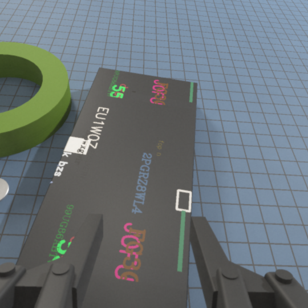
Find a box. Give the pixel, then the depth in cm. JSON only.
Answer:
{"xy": [131, 188], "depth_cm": 18.1}

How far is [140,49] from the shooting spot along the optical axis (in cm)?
31.8

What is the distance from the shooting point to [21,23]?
0.327 metres

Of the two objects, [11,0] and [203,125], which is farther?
[11,0]

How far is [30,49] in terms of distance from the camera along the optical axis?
0.257 m

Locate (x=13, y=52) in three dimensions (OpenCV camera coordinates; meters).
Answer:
(-0.123, -0.089, 0.252)

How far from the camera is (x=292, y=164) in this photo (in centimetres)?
23.5

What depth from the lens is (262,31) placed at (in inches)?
14.66

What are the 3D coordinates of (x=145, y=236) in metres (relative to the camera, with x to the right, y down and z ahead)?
(-0.005, 0.046, 0.162)

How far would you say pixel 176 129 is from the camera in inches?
8.55

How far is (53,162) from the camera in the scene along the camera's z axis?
0.696ft

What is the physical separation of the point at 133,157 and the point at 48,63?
12.2cm

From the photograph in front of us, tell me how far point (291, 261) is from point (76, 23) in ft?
1.061

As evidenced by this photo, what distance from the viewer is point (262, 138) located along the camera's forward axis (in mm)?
250

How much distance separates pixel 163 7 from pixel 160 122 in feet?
0.788

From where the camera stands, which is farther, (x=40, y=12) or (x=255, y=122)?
(x=40, y=12)

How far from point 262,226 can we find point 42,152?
6.57 inches

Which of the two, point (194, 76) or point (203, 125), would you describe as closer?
point (203, 125)
